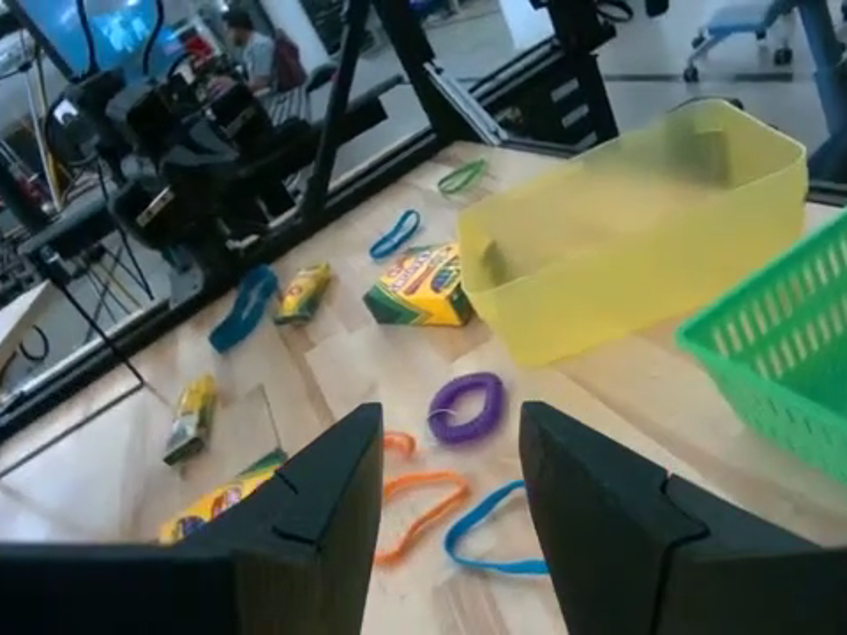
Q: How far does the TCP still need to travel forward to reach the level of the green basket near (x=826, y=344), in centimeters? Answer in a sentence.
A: Counting only the direction the gripper points, the green basket near (x=826, y=344) is ahead of the jaw tips by 14.3 cm.
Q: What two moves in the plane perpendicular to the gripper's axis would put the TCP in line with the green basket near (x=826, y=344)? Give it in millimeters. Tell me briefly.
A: The gripper should go 182 mm right and 42 mm down.
